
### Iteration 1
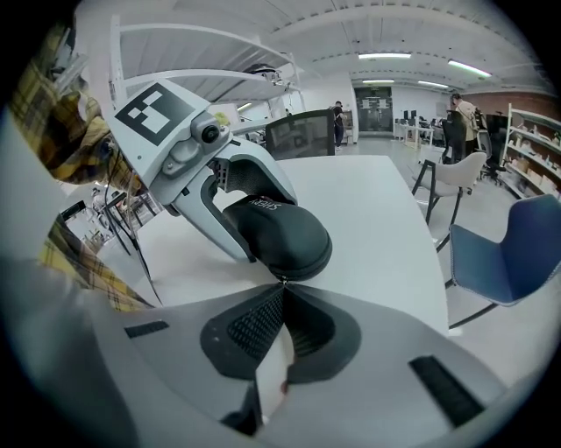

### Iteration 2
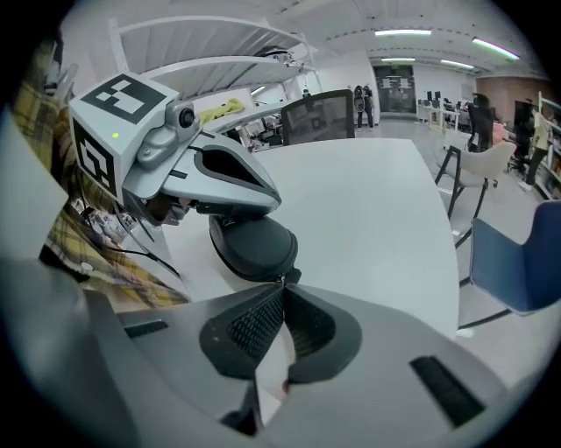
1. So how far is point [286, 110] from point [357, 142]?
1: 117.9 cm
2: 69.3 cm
2
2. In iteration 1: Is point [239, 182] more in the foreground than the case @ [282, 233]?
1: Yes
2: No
2
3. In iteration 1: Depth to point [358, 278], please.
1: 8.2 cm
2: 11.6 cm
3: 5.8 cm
2
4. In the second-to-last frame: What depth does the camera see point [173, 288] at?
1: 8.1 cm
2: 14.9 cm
2
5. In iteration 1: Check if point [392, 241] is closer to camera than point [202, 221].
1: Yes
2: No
2
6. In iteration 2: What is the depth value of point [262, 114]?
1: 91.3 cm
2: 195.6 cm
1
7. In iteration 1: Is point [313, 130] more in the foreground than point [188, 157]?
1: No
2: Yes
1
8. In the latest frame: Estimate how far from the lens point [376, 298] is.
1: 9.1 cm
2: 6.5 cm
1
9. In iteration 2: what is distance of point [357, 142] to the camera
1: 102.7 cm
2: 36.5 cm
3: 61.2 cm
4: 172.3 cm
2
